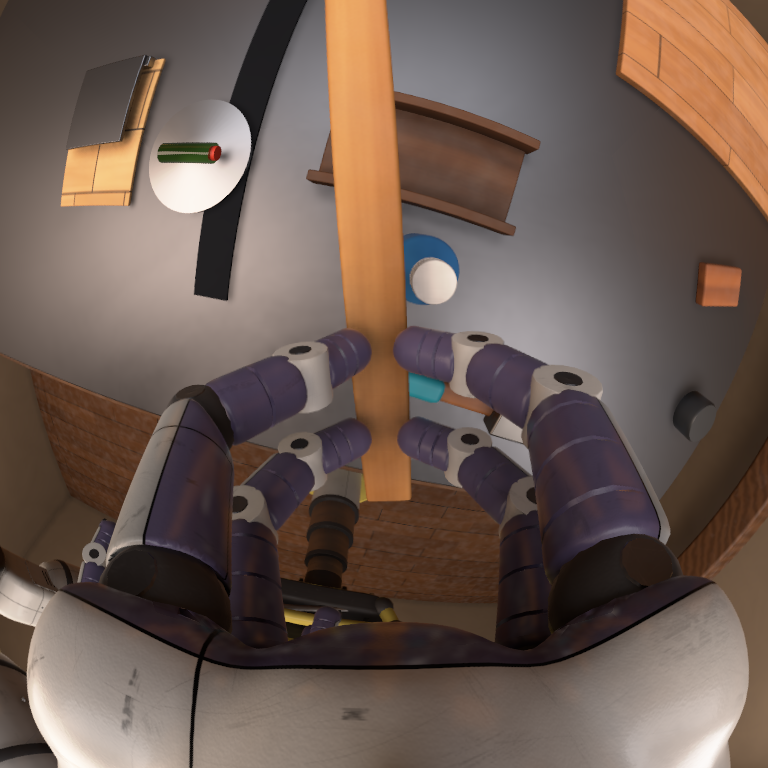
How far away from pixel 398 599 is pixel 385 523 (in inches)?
34.28

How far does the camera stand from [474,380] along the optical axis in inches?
5.66

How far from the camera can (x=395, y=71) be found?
26.7 centimetres

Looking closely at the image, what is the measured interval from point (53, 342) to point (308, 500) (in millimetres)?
1360

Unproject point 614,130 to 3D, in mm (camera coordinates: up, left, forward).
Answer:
(330, -300, 277)

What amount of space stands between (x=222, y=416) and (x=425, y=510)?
1633mm

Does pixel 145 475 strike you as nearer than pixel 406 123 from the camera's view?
Yes

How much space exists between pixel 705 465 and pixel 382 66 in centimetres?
180.8

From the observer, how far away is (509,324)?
40.4 centimetres

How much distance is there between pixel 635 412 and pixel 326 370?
0.553 metres

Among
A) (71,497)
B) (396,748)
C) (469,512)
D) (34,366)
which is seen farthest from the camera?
(71,497)

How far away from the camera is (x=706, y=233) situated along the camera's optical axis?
32.0 cm

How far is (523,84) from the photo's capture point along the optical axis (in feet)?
0.869

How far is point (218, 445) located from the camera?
0.306 feet

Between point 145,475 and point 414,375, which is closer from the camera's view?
point 145,475

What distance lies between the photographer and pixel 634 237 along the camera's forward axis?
0.341 meters

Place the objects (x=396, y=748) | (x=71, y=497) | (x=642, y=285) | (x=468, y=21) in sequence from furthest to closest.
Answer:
(x=71, y=497)
(x=642, y=285)
(x=468, y=21)
(x=396, y=748)

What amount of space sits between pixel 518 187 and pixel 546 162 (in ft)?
0.175

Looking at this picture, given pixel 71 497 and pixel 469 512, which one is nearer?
pixel 469 512

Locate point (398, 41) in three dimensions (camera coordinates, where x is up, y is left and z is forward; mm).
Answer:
(397, -17, 247)

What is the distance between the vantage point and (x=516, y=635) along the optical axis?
83 millimetres

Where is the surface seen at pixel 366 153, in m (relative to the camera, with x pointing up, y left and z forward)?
(0.119, 0.009, 0.146)

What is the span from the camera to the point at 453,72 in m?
0.265
